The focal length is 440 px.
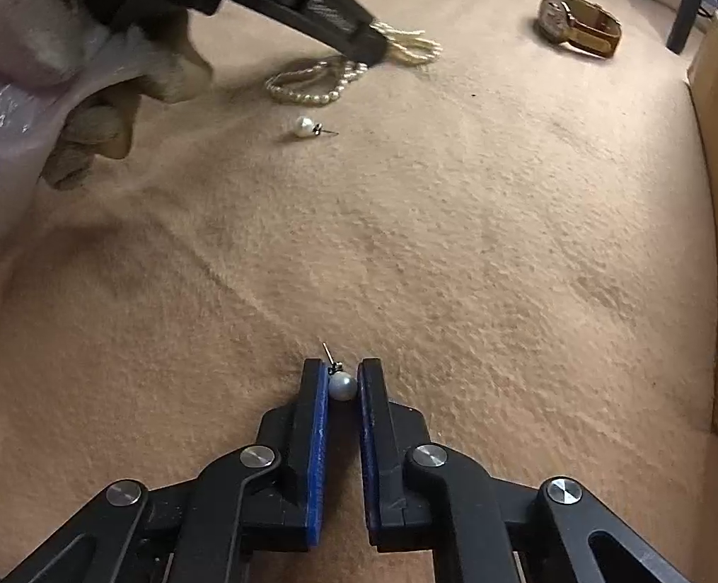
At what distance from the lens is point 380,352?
0.427ft

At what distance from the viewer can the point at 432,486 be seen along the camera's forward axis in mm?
75

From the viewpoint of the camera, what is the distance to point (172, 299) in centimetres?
13.9

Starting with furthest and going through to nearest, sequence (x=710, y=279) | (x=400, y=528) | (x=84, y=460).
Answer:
(x=710, y=279)
(x=84, y=460)
(x=400, y=528)

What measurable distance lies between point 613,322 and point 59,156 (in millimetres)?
200

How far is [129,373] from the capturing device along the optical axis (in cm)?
12.6

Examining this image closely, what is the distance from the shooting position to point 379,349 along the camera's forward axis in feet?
0.428

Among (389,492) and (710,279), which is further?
(710,279)

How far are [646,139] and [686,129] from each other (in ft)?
0.142

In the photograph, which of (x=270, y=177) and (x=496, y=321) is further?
(x=270, y=177)

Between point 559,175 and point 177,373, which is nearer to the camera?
point 177,373

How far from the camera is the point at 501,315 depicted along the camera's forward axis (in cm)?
13.5

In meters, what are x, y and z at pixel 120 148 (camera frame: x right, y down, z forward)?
(-0.084, -0.049, 0.131)

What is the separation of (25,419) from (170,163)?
120 millimetres

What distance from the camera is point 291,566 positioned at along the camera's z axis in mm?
101

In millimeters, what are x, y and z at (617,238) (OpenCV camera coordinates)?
(102, -19, 149)

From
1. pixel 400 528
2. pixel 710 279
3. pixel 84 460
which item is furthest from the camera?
pixel 710 279

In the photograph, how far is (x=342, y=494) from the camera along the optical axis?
111 mm

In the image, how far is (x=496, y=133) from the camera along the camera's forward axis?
17.4 cm

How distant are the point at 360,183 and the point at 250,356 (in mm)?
76

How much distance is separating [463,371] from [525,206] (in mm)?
70

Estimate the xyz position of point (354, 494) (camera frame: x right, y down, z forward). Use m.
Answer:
(-0.001, 0.056, 0.111)

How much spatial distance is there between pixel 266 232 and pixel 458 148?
8.5cm
